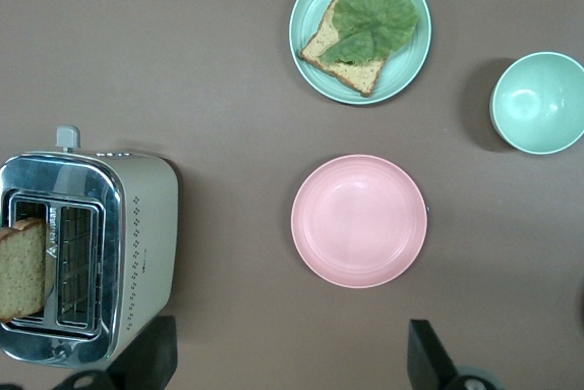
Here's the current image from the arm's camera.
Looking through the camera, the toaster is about 45.9 cm away.
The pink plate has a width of 20.3 cm.
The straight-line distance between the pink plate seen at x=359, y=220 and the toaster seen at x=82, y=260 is 37.1 cm.
